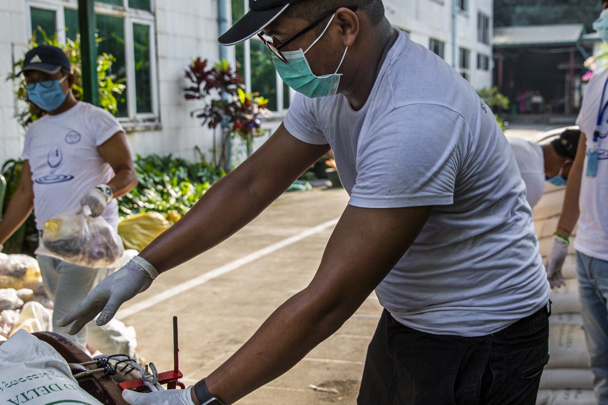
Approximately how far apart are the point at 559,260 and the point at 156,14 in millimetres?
8437

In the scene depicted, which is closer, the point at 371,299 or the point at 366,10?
the point at 366,10

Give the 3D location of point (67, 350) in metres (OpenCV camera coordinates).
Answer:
(-0.59, 0.37, 2.00)

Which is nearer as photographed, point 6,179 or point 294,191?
point 6,179

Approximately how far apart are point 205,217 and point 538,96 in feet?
113

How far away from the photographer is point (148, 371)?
1909mm

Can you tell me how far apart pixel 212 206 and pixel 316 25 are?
63 centimetres

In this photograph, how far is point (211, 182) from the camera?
10.9 metres

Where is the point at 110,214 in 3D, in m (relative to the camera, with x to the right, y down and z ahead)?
(-0.94, 0.06, 3.94)

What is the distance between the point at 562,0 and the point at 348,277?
40909 millimetres

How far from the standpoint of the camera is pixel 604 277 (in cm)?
289

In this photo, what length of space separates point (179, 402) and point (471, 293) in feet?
2.26

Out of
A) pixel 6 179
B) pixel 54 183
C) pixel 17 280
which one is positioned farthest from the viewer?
pixel 6 179

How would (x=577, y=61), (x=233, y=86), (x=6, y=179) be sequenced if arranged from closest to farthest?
(x=6, y=179) < (x=233, y=86) < (x=577, y=61)

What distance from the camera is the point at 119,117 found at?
1001 centimetres

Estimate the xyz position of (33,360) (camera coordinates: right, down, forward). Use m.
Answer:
(-0.60, 0.35, 1.79)

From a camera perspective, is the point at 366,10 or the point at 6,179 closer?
the point at 366,10

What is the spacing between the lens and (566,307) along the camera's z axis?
148 inches

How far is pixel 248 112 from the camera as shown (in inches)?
460

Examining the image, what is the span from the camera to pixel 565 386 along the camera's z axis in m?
3.82

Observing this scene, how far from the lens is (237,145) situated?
12.5 m

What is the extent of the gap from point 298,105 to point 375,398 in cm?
77

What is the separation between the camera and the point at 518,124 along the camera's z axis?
30.2 metres
